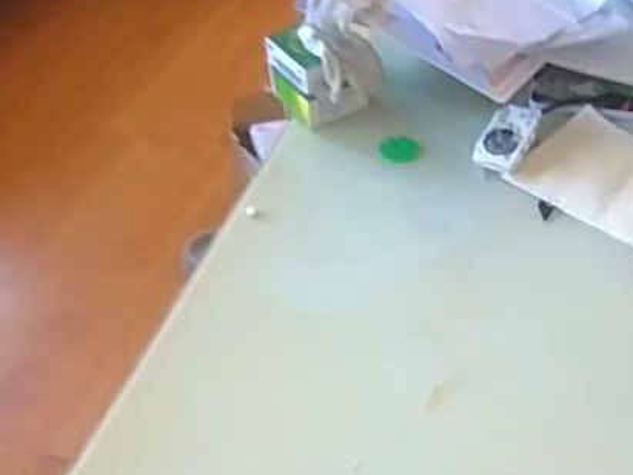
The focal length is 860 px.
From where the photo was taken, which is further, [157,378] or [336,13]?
[336,13]

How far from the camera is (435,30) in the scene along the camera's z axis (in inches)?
33.90

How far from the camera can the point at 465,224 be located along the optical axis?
0.806 metres

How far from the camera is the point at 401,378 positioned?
68.8cm

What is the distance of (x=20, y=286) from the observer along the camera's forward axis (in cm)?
132.7

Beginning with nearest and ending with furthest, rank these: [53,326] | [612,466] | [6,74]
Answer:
[612,466] → [53,326] → [6,74]

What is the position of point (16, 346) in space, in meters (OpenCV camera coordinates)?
(-0.416, 0.151, 1.266)

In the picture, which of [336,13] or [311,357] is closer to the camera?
[311,357]

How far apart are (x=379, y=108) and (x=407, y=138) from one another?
0.061 m

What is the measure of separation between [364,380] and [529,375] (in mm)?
134

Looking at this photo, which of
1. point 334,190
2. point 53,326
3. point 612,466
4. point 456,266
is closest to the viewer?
point 612,466

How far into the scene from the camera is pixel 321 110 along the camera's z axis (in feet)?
3.055

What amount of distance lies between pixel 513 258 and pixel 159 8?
137.1cm

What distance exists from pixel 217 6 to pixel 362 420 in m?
1.412

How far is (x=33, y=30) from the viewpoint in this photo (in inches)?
73.11

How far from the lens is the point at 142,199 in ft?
4.659

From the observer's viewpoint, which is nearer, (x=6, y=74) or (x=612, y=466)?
(x=612, y=466)

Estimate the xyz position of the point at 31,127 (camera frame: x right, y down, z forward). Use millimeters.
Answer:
(-494, -194, 1567)

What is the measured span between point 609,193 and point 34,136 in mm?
1060

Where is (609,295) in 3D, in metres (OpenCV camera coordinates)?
(0.255, 0.050, 0.732)

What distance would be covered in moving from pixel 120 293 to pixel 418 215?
629 mm

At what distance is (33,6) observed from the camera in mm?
1930

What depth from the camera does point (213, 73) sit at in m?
1.707
